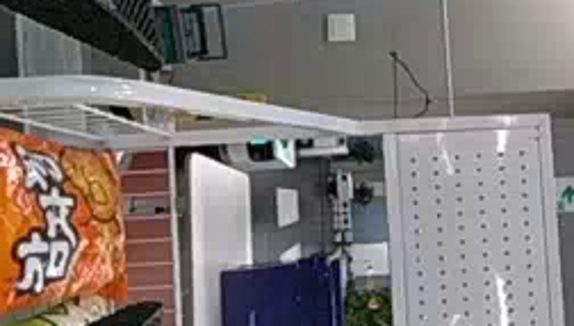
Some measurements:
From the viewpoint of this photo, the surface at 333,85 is 89.4 in away.
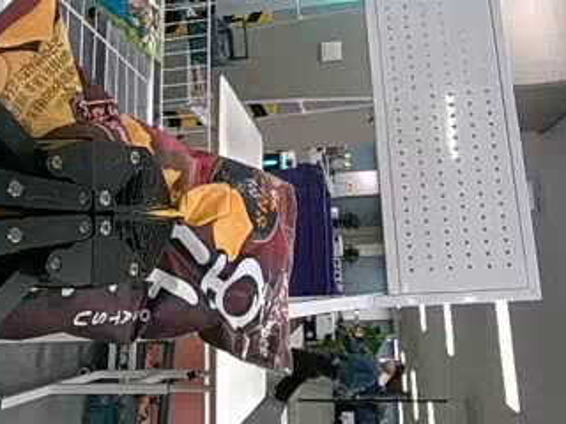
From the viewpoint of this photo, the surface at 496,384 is 145.5 in away.
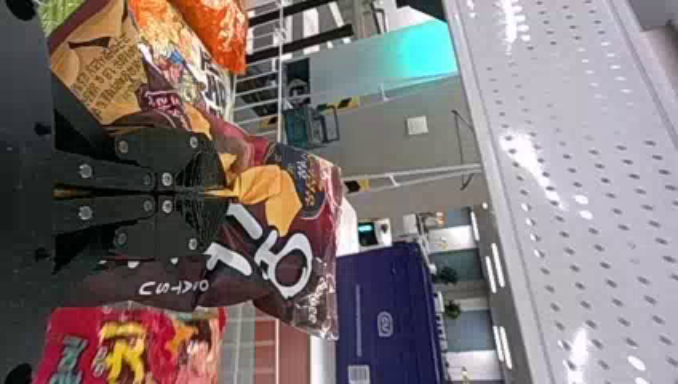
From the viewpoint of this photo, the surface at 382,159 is 90.7 in away.
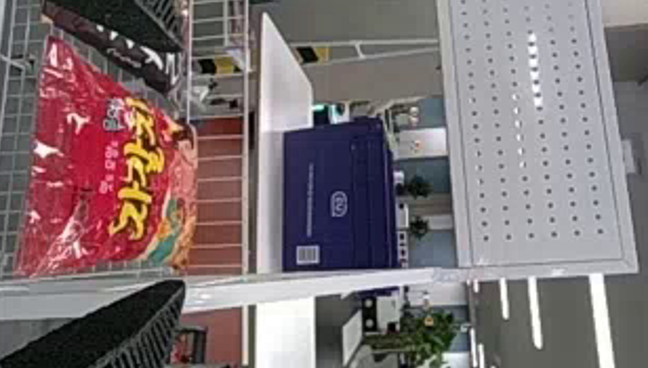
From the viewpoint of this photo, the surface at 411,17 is 90.7 in away.
